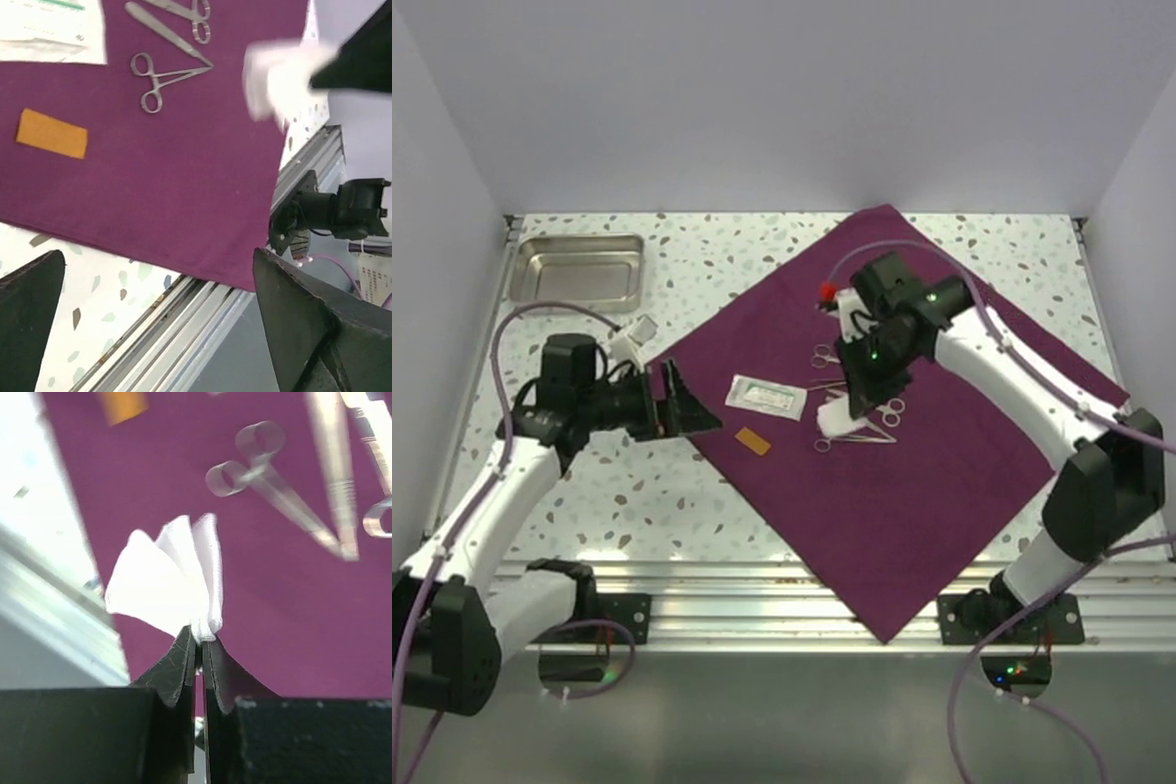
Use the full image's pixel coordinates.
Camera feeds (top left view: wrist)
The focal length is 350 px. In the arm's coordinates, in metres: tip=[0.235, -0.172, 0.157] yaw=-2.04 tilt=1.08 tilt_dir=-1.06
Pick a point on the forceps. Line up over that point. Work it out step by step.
Forceps: at (156, 81)
Going straight down, the gripper lands at: (17, 226)
Offset right in the picture ≈ 0.137 m
Offset up in the picture ≈ 0.135 m
Picture right, in the arm's axes = (cos(yaw), sin(yaw)) = (cos(-2.04), sin(-2.04)) = (-0.452, -0.892)
Picture up, in the arm's axes = (-sin(yaw), cos(yaw)) = (0.892, -0.452)
Move = offset right × picture right + offset up × picture up = 0.137 × (-0.452, -0.892) + 0.135 × (0.892, -0.452) = (0.058, -0.183) m
New position = tip + move = (0.235, -0.172) + (0.058, -0.183) = (0.293, -0.355) m
Distance to move = √(0.058² + (-0.183)²) = 0.192 m
Lined up before the move (within 0.02 m)? 0.192 ≥ 0.02, so no
